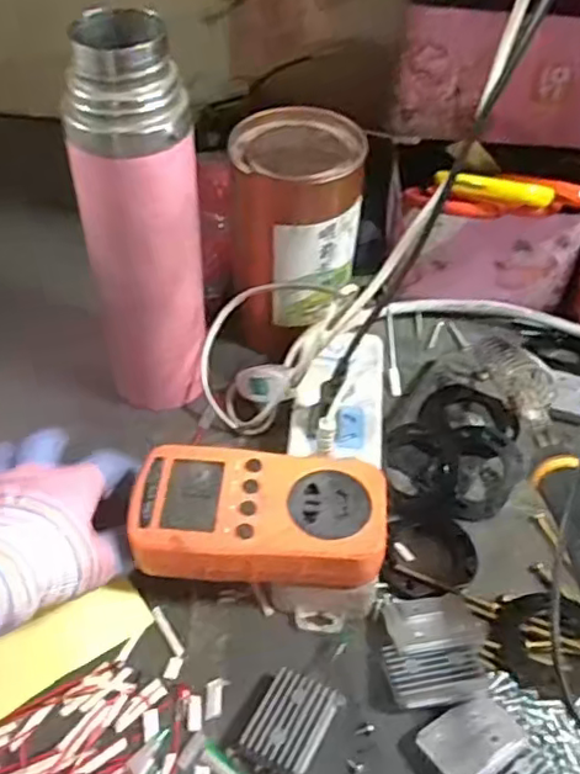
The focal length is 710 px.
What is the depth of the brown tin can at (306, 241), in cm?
47.8
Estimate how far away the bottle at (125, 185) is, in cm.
40.6
